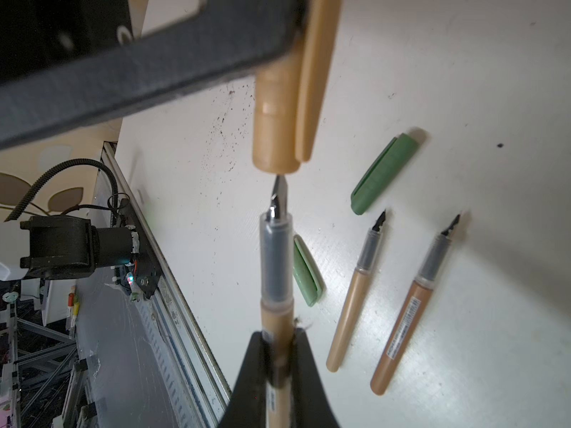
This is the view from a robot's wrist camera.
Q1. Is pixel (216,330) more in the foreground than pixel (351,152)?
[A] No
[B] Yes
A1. [A] No

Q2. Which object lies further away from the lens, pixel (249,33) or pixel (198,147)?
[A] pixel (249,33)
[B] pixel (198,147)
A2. [B] pixel (198,147)

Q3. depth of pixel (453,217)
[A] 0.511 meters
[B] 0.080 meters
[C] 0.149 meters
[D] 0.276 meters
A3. [C] 0.149 meters

